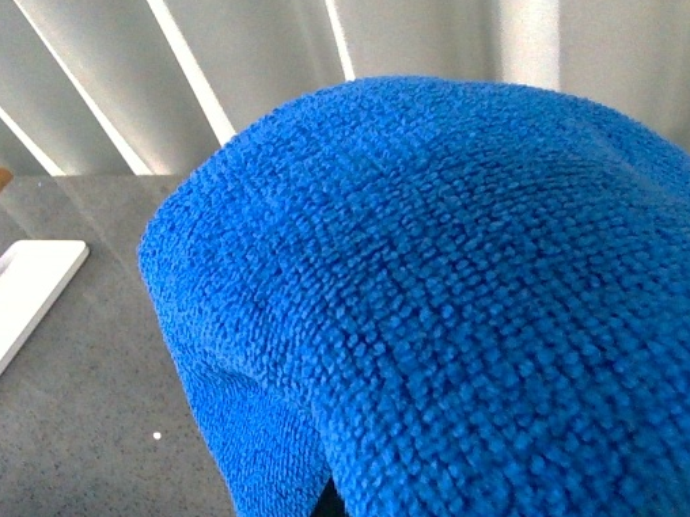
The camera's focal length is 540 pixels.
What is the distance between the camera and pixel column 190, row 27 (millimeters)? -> I'd say 473 mm.
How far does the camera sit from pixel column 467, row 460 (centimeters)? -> Maybe 5.6 cm.
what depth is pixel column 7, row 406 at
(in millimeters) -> About 459 mm from the camera.
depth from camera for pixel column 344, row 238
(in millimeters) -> 70 mm.
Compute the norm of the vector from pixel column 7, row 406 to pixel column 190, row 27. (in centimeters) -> About 36.1 cm.
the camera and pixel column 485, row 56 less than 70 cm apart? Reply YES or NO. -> YES
